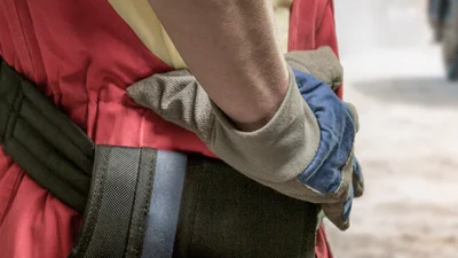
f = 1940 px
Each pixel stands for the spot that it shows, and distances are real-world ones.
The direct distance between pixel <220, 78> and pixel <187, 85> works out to 0.4ft.
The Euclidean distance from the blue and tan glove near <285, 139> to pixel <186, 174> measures 0.4ft.
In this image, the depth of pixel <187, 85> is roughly 5.1ft.
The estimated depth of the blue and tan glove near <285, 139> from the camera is 4.9ft.
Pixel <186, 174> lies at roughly 5.2ft from the camera.
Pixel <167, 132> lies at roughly 5.2ft from the camera.
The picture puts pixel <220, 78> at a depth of 4.8ft.
